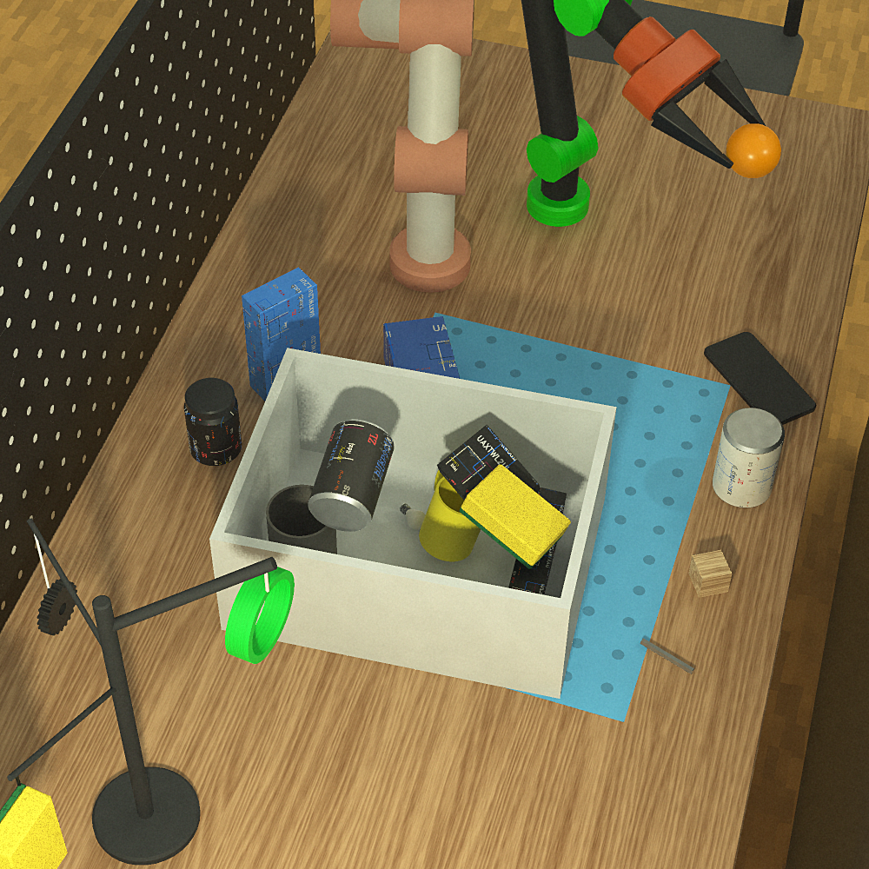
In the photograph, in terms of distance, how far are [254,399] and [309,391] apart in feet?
0.550

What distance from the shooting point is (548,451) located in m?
2.180

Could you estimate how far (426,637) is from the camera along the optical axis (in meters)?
2.019

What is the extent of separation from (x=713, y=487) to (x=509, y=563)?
11.12 inches

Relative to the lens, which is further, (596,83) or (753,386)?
(596,83)

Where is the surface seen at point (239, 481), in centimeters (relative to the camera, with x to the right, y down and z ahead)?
(-21.9, 5.3, 203.1)

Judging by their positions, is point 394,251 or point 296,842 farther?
point 394,251

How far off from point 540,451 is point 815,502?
1.192 meters

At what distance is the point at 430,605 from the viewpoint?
6.470ft

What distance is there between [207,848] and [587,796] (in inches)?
16.19

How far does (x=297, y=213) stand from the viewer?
2588mm

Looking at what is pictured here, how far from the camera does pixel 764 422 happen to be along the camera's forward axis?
2.182 metres

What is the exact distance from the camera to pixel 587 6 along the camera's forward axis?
7.358ft

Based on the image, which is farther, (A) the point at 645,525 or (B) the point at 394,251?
(B) the point at 394,251

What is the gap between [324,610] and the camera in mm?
2026

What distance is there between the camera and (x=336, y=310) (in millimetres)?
2457

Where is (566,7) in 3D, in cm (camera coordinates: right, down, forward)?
(16.5, -53.6, 227.3)
